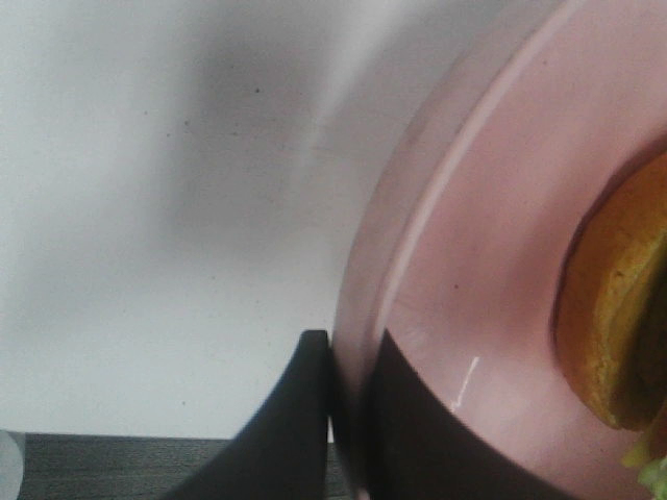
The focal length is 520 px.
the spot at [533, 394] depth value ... 6.0 inches
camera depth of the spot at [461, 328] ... 5.4 inches
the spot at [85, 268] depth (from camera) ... 6.2 inches
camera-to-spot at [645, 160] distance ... 5.7 inches
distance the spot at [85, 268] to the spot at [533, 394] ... 5.4 inches
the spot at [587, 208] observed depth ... 5.7 inches
